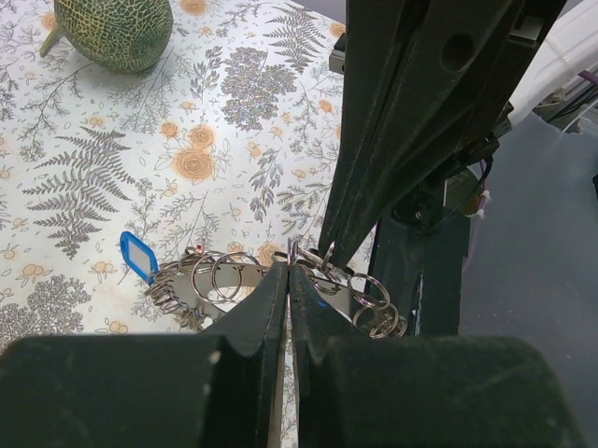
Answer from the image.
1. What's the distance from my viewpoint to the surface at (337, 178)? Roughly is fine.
0.13 m.
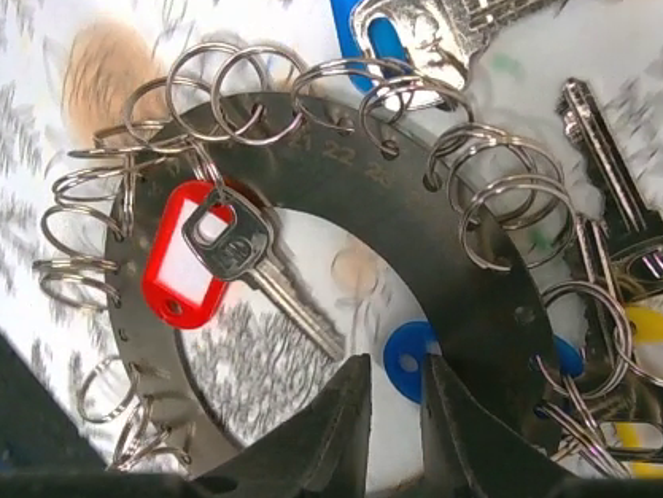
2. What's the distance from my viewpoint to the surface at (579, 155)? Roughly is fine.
0.12 m.
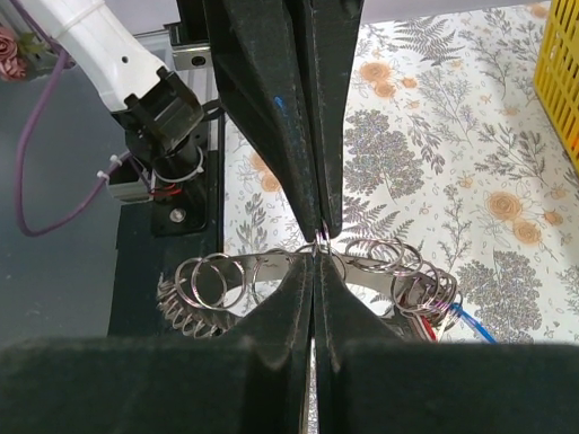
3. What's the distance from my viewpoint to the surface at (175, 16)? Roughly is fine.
0.75 m.
